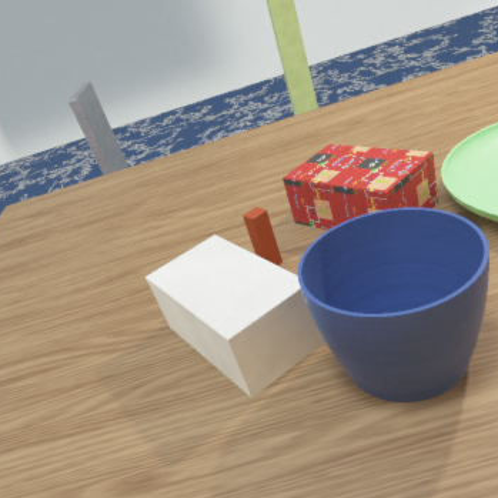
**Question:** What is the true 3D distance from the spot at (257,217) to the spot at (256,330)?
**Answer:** about 17.4 centimeters

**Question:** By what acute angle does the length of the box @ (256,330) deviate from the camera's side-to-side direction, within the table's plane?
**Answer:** about 54 deg

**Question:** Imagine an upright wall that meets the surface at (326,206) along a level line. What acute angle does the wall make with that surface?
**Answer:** about 0 deg

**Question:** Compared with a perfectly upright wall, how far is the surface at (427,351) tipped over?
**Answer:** about 9 deg

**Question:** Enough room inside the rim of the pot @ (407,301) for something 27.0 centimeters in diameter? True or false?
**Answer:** false

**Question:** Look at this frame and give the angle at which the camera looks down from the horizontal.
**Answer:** about 29 deg

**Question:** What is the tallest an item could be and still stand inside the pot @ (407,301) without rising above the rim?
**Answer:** about 10.0 centimeters

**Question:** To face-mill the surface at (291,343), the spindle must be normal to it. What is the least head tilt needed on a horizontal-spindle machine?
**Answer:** about 0 deg

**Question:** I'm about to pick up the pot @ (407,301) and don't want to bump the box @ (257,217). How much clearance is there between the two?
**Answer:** about 14.0 centimeters

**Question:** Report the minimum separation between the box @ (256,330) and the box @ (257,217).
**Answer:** about 3.8 centimeters

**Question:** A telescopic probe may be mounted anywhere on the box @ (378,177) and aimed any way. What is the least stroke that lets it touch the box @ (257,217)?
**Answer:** about 7.1 centimeters

